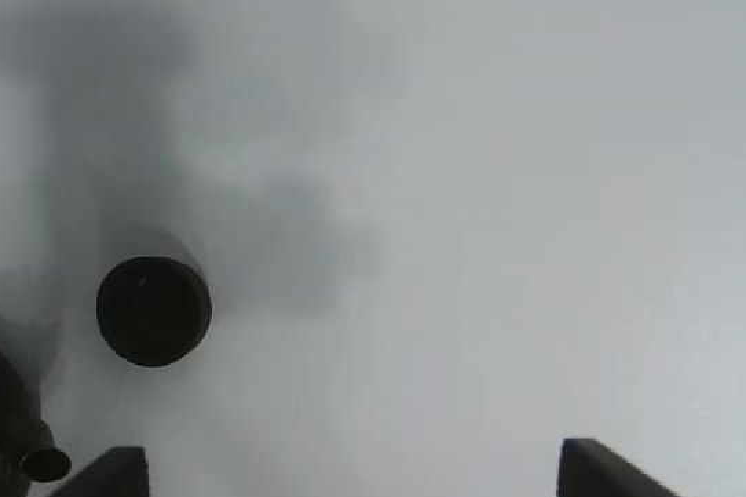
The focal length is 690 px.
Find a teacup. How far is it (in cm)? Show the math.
Position in the image: (154, 313)
Endpoints: (97, 311), (211, 311)
Apparent span = 211 - 97 = 114 px
Actual span ≈ 5.0 cm
Distance = focal length * actual span / apparent span = 690 * 5.0 / 114 = 30.3 cm
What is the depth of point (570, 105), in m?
0.296
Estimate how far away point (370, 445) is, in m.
0.327
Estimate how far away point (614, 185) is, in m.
0.297
